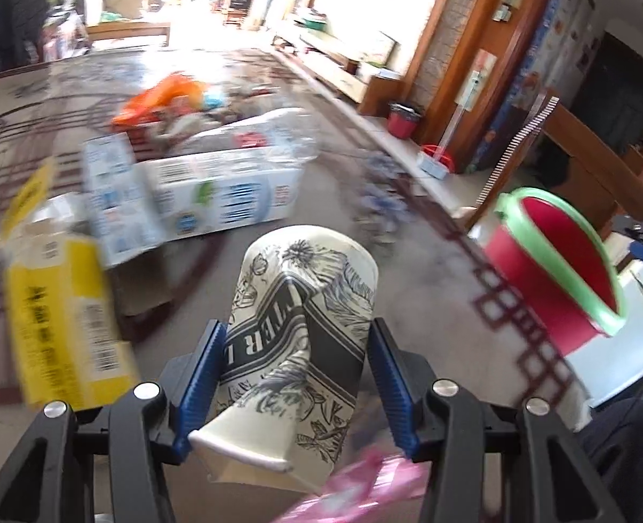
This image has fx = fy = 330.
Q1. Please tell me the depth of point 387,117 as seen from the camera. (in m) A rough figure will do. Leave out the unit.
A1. 2.6

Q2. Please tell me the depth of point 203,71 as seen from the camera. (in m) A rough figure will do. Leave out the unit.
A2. 0.5

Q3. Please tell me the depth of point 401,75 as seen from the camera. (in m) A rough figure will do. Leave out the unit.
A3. 2.4

